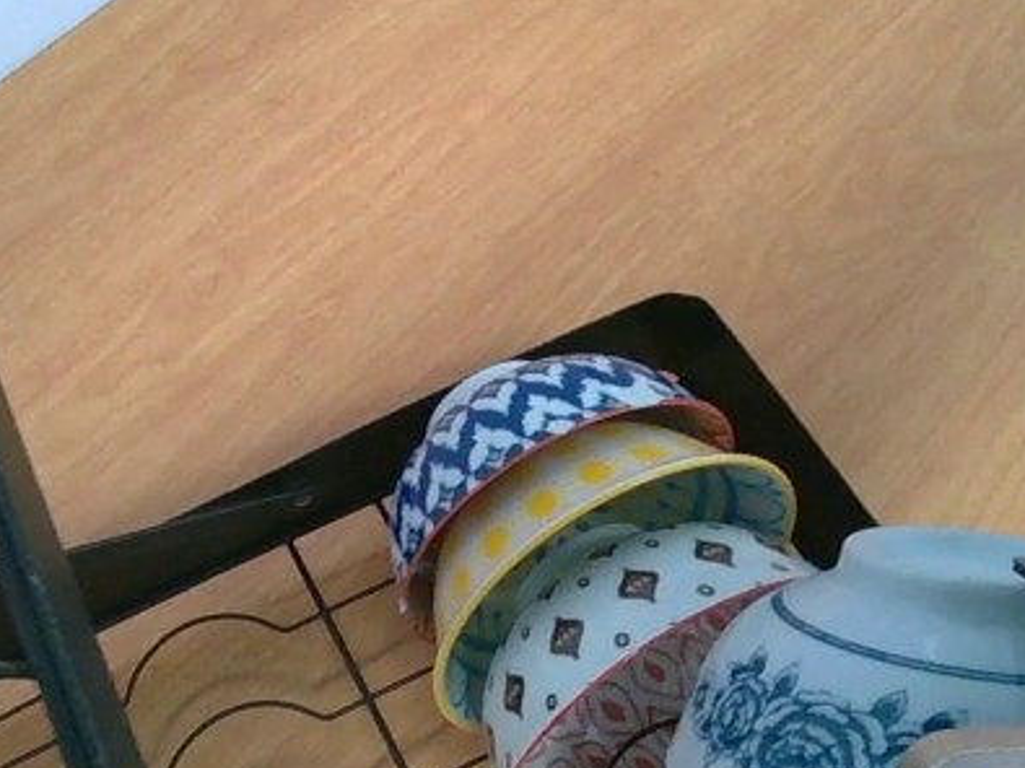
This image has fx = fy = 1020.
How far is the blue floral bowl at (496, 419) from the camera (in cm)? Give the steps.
True size ≈ 9.1 cm
Opposite edges: (391, 531), (664, 376)
Size in pixels = √((664 - 391)² + (531 - 376)²) = 314 px
Distance = focal length × true size / size in pixels = 1020 × 9.1 / 314 = 29.6 cm
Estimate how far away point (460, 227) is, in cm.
45.1
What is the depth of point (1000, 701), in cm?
18.4
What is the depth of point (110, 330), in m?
0.45
